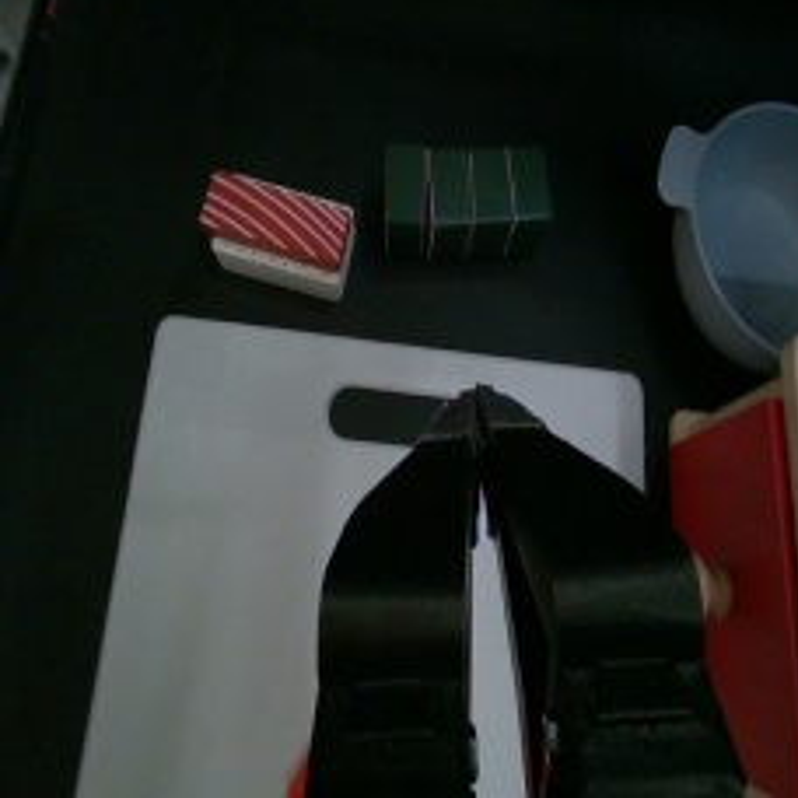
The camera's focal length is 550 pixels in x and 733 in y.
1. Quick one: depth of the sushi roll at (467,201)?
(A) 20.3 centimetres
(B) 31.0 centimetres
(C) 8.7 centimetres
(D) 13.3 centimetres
B
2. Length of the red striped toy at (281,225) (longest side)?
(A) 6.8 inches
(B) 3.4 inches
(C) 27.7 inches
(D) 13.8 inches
B
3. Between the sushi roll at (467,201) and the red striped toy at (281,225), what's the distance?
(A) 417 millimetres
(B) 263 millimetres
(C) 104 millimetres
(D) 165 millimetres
C
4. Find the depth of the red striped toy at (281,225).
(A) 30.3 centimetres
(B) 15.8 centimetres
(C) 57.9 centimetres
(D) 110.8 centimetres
A
